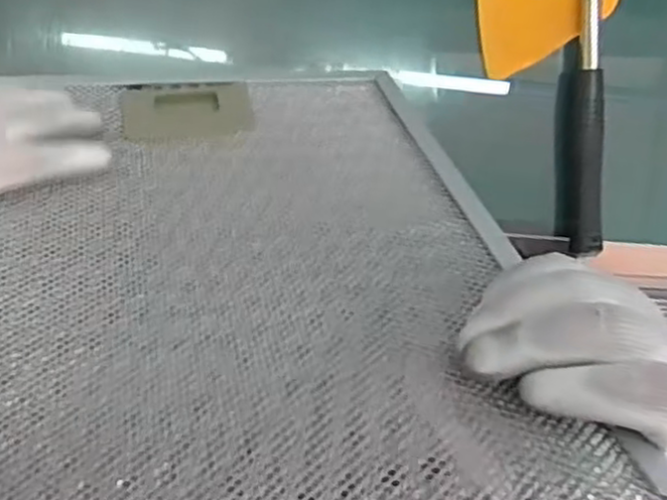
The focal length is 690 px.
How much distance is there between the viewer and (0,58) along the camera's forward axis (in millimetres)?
1037

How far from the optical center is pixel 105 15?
1.038m

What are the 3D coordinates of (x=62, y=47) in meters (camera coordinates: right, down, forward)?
(-0.436, -0.327, 1.044)

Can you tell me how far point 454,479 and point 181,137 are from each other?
0.896ft

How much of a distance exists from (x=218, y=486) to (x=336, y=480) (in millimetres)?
43

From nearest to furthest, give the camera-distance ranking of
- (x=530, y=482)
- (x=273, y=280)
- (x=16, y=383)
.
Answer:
1. (x=530, y=482)
2. (x=16, y=383)
3. (x=273, y=280)

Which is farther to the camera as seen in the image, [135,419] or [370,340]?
[370,340]

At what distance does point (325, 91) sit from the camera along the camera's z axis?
477 millimetres

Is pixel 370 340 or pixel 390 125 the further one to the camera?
pixel 390 125

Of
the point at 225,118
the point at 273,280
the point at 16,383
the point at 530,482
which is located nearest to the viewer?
the point at 530,482

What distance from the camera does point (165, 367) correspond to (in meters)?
0.299

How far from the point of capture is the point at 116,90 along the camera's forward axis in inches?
17.50

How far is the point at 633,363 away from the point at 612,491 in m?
0.044

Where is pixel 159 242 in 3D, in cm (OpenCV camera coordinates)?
(-9.4, -0.4, 35.9)

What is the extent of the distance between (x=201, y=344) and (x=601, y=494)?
16.2 cm

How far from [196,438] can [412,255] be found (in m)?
0.144

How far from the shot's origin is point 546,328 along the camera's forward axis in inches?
10.79

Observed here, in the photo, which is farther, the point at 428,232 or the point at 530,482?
the point at 428,232

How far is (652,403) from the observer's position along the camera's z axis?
0.836ft

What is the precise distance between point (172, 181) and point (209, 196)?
27 mm

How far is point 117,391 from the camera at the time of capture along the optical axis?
0.288m

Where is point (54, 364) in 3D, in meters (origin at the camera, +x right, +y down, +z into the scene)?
(-0.128, 0.053, 0.297)

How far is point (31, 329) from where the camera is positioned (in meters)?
0.309
